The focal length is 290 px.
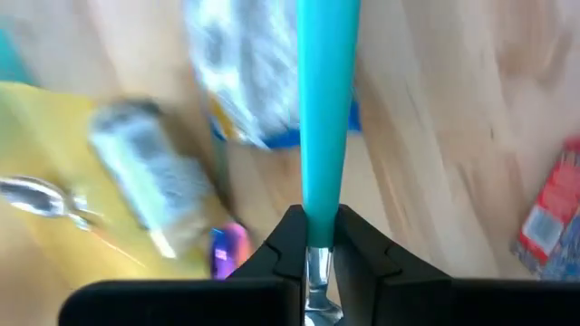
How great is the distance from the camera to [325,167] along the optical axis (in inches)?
3.16

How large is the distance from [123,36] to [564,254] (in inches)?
13.00

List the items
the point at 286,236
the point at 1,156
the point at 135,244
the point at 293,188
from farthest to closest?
the point at 1,156, the point at 135,244, the point at 293,188, the point at 286,236

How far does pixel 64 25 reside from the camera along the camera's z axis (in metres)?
0.25

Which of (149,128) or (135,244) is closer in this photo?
(149,128)

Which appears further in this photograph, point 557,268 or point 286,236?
point 557,268

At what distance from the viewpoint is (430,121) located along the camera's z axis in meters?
0.19

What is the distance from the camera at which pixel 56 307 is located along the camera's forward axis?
326 mm

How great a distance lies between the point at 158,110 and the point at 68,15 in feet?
0.39

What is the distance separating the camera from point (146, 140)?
19.4 centimetres

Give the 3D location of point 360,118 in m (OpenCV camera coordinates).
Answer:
(0.047, -0.033, 0.205)

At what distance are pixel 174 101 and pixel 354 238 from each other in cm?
20.9

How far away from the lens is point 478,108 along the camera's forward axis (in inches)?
7.31

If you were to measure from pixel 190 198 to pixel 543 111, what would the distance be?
0.23 meters

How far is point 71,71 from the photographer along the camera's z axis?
0.26 metres

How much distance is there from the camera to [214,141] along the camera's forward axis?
236 mm

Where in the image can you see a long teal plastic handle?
(323,109)

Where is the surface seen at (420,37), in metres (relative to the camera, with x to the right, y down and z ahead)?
(0.081, -0.082, 0.185)
